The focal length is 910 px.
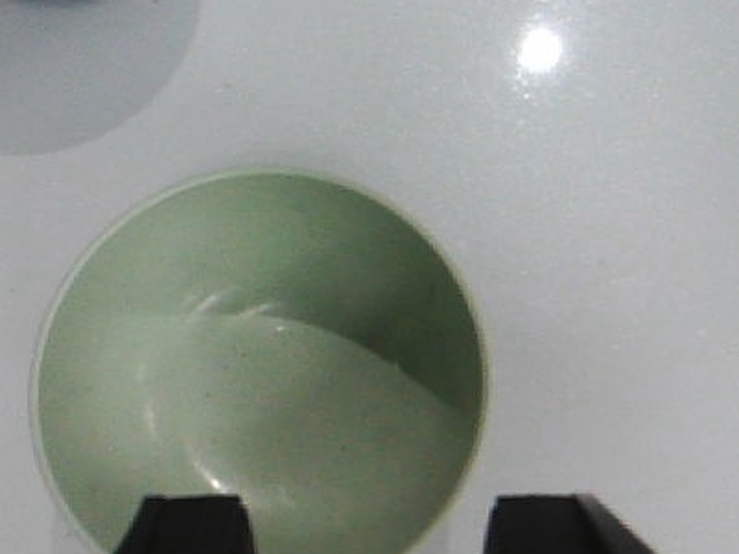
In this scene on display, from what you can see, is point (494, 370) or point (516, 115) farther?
point (516, 115)

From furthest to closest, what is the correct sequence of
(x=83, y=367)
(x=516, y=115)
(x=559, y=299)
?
1. (x=516, y=115)
2. (x=559, y=299)
3. (x=83, y=367)

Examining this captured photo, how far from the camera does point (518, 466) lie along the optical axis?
0.310 meters

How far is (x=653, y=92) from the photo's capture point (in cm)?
34.8

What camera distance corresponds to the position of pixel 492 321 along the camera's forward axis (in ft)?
1.063

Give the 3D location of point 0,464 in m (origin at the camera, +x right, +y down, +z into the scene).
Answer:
(-0.130, 0.066, 0.316)

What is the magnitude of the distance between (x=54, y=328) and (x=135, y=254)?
0.033 meters

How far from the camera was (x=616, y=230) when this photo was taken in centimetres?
33.3

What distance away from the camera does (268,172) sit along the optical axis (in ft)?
0.886

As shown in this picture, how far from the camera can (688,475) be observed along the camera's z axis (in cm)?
30.8

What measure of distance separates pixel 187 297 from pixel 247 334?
25 mm

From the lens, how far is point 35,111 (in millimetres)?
353

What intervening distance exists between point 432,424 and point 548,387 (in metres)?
0.060

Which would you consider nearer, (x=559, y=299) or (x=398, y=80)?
(x=559, y=299)

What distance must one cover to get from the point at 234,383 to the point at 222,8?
153 mm

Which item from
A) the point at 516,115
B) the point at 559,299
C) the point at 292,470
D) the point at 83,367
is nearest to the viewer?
the point at 83,367

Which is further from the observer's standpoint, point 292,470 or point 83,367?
point 292,470

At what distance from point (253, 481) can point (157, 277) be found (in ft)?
0.246

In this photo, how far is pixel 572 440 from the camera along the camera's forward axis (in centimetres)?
31.2

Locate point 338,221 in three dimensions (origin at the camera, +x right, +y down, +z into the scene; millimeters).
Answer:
(-10, -17, 281)

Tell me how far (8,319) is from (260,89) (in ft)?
0.420

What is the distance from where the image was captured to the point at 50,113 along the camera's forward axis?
35.3cm

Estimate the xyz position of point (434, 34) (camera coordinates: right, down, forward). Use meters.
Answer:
(0.025, -0.094, 0.358)
